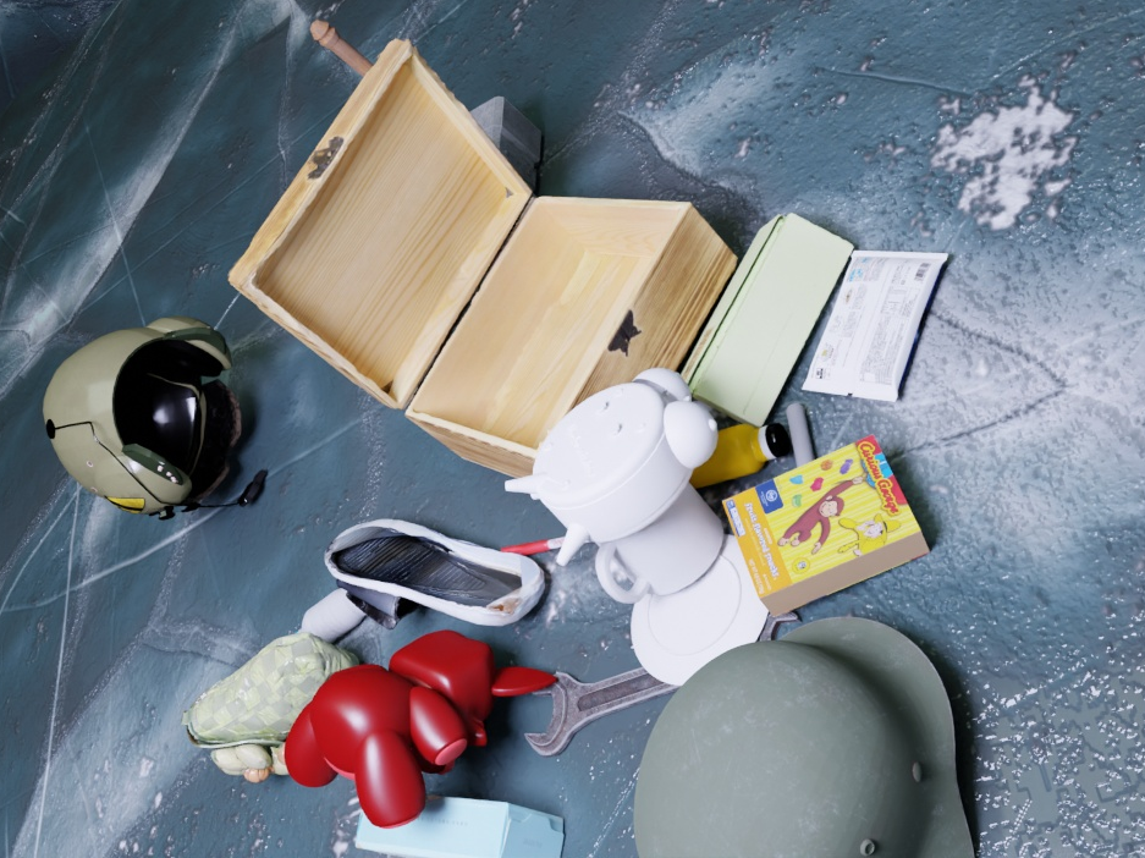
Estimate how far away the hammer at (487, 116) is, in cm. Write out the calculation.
Edge pixels: (313, 21), (539, 171)
Physical size parallel to the image plane ≈ 30.0 cm
Apparent size = √((539 − 313)² + (171 − 21)²) = 271 px
Focal length ≈ 1120 px
Distance from the camera = focal length × physical size ÷ apparent size = 1120 × 30.0 ÷ 271 = 124.0 cm
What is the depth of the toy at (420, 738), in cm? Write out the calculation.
Edge pixels: (289, 773), (554, 677)
Physical size parallel to the image plane ≈ 24.3 cm
Apparent size = √((554 − 289)² + (773 − 677)²) = 282 px
Distance from the camera = focal length × physical size ÷ apparent size = 1120 × 24.3 ÷ 282 = 96.5 cm
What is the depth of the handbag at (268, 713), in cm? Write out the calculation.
Edge pixels: (311, 633), (222, 771)
Physical size parallel to the image plane ≈ 16.7 cm
Apparent size = √((311 − 222)² + (771 − 633)²) = 164 px
Distance from the camera = focal length × physical size ÷ apparent size = 1120 × 16.7 ÷ 164 = 114.0 cm
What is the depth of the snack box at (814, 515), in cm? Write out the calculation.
Edge pixels: (745, 563), (905, 495)
Physical size parallel to the image plane ≈ 13.2 cm
Apparent size = √((905 − 745)² + (563 − 495)²) = 174 px
Distance from the camera = focal length × physical size ÷ apparent size = 1120 × 13.2 ÷ 174 = 85.0 cm
